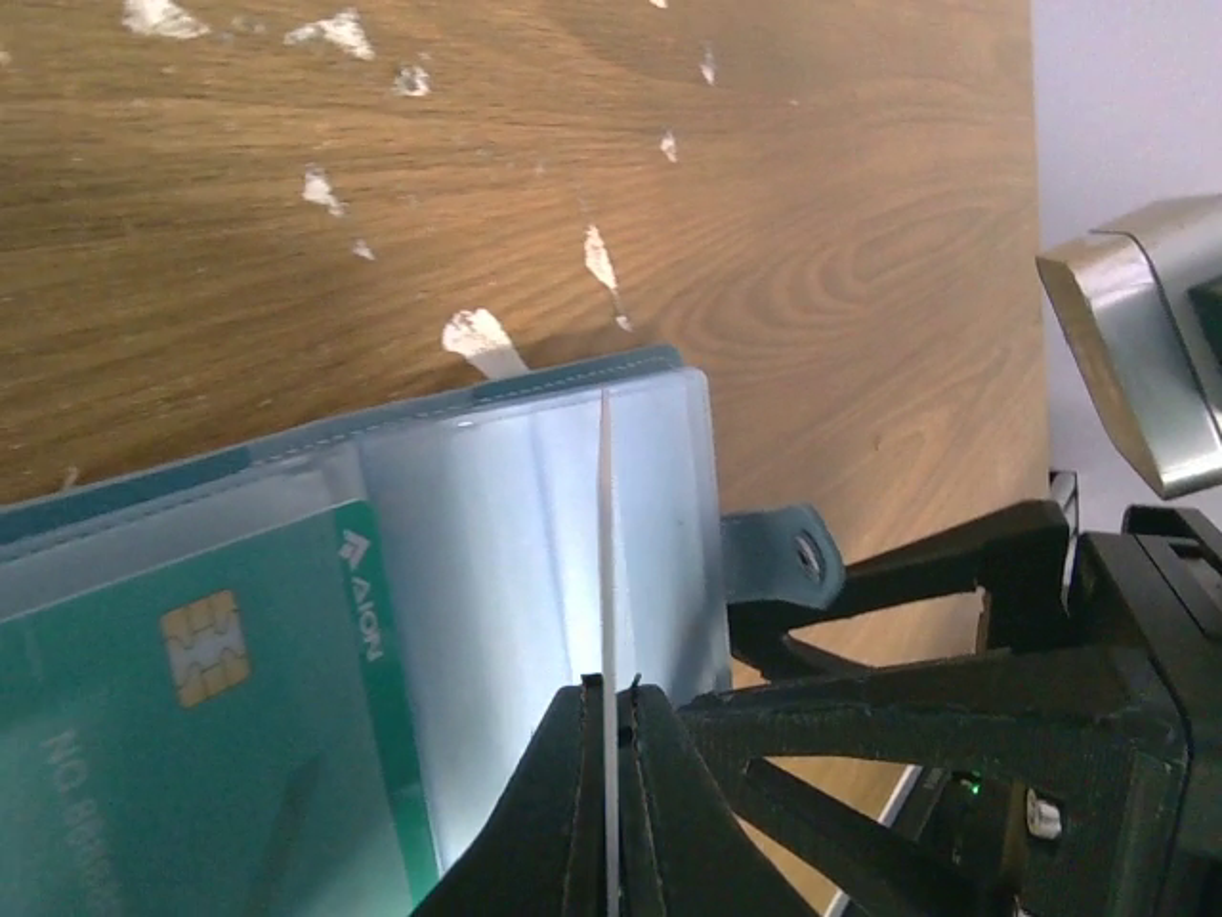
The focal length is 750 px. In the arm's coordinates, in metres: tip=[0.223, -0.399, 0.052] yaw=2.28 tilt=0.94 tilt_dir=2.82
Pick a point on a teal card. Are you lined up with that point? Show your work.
Teal card: pixel (210, 746)
Going straight down, the gripper lands at: (462, 688)
Gap right in the picture ≈ -0.039 m
Gap up in the picture ≈ 0.005 m (as if seen from straight overhead; perspective puts the point's pixel below the landing spot)
Picture right, in the arm's axes = (cos(yaw), sin(yaw)) = (cos(2.28), sin(2.28)) = (-0.651, 0.759)
Picture up, in the arm's axes = (-sin(yaw), cos(yaw)) = (-0.759, -0.651)
Move = gap right × picture right + gap up × picture up = -0.039 × (-0.651, 0.759) + 0.005 × (-0.759, -0.651) = (0.022, -0.033) m
Goal = tip + move = (0.223, -0.399) + (0.022, -0.033) = (0.245, -0.432) m
Length of the move = √(0.022² + (-0.033)²) = 0.040 m
Lined up (within 0.02 m)? 0.040 ≥ 0.02, so no
